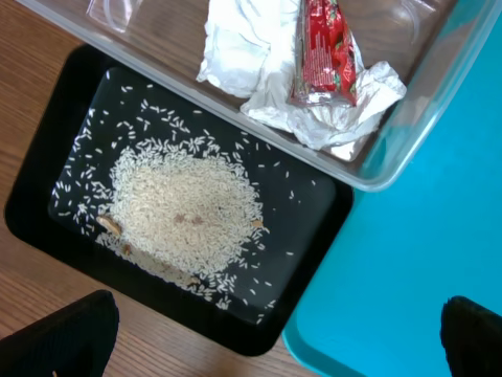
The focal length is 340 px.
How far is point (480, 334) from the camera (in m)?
0.078
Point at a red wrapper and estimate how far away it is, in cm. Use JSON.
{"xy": [325, 74], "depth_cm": 26.3}
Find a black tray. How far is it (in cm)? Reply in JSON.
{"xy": [246, 336], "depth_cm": 32.7}
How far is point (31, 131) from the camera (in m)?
0.330
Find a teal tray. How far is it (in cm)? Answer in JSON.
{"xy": [487, 228], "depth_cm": 31.9}
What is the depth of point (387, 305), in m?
0.333
